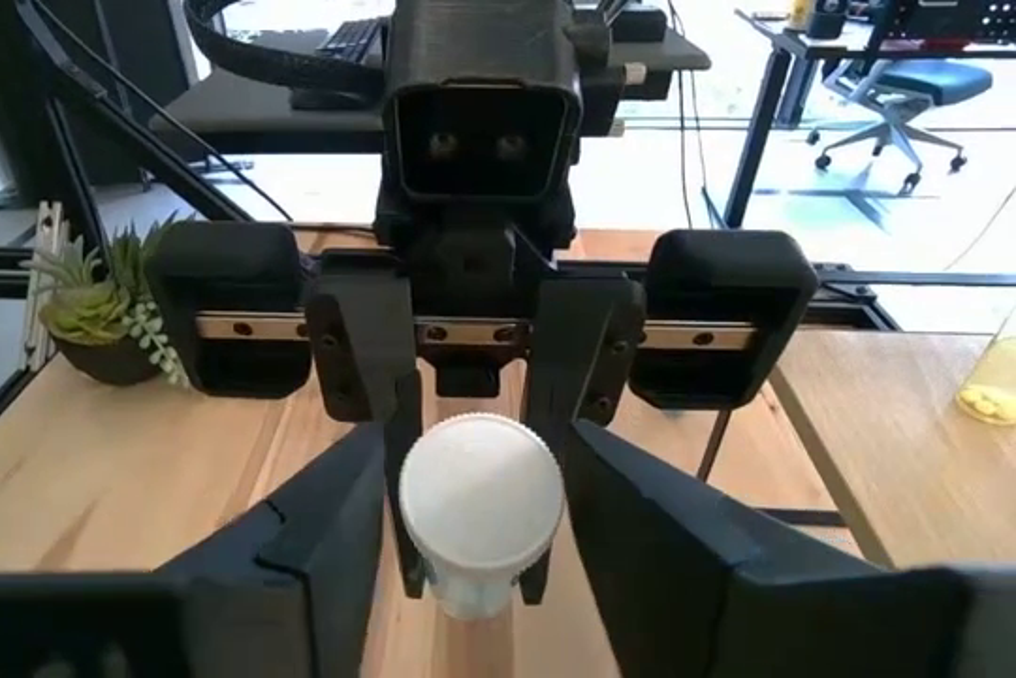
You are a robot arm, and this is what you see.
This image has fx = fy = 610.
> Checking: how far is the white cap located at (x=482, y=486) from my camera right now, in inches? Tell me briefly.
About 4 inches.
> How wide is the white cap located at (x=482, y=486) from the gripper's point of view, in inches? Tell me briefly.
1 inch or so.
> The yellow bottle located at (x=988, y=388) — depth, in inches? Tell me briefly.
10 inches, roughly.
